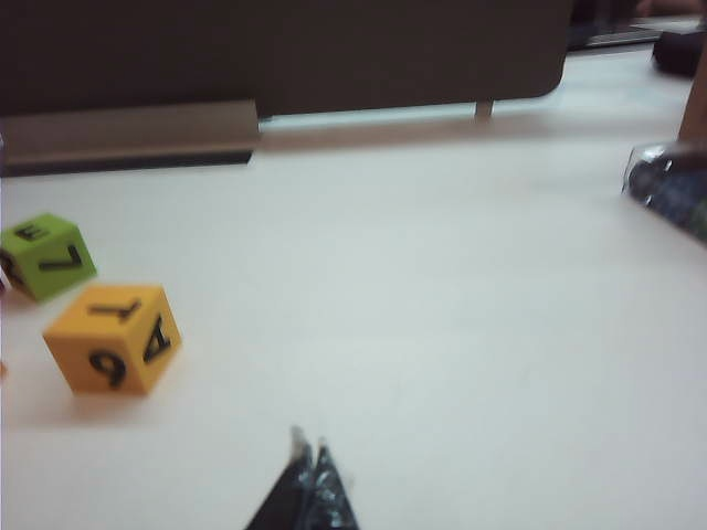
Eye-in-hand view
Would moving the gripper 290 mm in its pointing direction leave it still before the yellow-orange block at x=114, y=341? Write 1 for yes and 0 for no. 0
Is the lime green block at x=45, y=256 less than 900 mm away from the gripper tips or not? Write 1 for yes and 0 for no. 1
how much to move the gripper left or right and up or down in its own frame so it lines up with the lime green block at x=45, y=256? The alignment correction needed for the lime green block at x=45, y=256 in the gripper frame is 243 mm to the left and 120 mm down.
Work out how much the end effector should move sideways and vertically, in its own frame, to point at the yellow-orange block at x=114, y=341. To center the yellow-orange block at x=114, y=341 on the tool axis, the gripper moves 133 mm to the left and 105 mm down.
